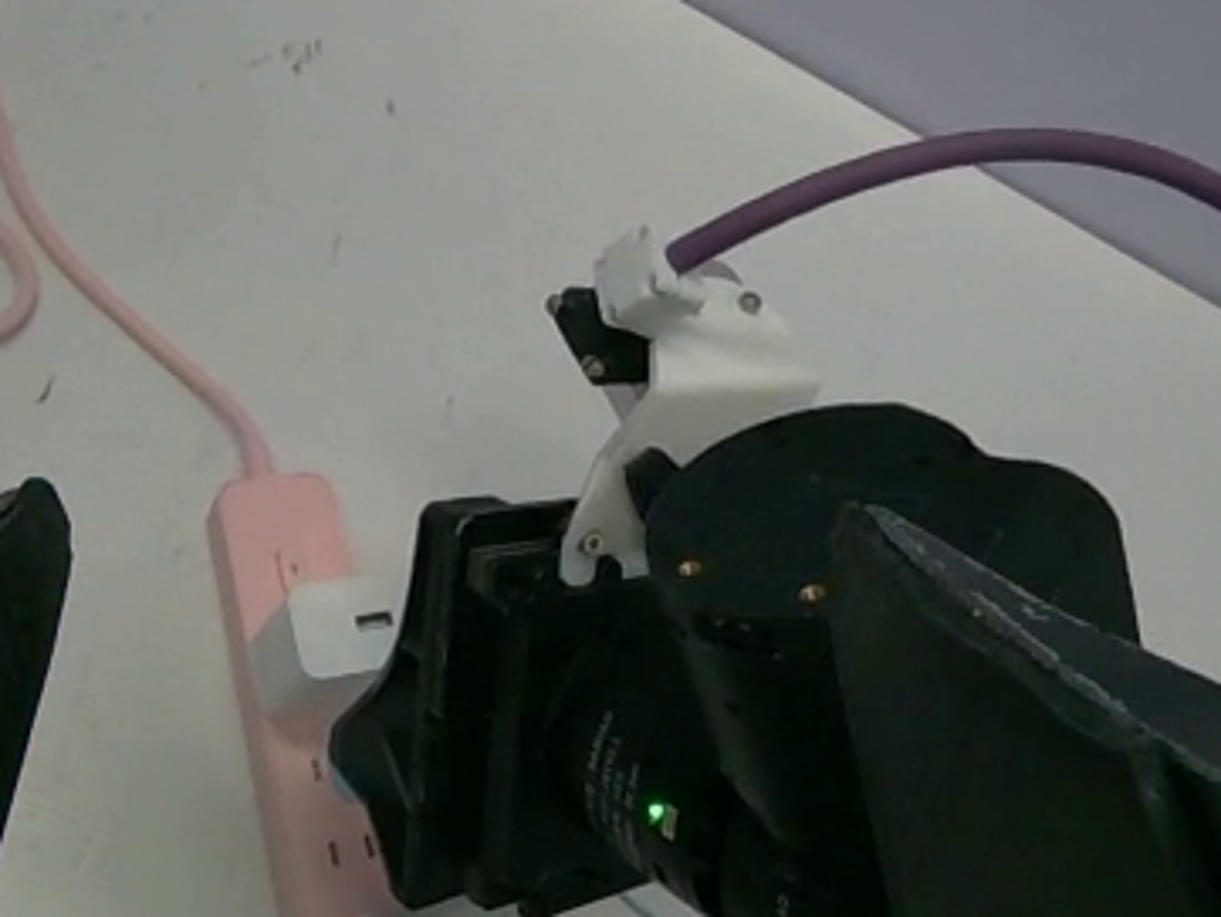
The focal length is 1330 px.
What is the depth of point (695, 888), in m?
0.26
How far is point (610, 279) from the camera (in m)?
0.30
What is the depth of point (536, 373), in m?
0.60
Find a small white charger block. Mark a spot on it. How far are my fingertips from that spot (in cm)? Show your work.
Where the fingertips would meet: at (446, 528), depth ≈ 14.9 cm
Small white charger block: at (319, 651), depth ≈ 41.3 cm
Forward = object depth - fingertip depth = 41.3 - 14.9 = 26.4 cm
Right of the fingertips ≈ -5.0 cm
Down from the fingertips ≈ 7.0 cm
Distance = sqrt(forward^2 + right^2 + down^2) = sqrt(26.4^2 + (-5.0)^2 + 7.0^2) = 27.8 cm
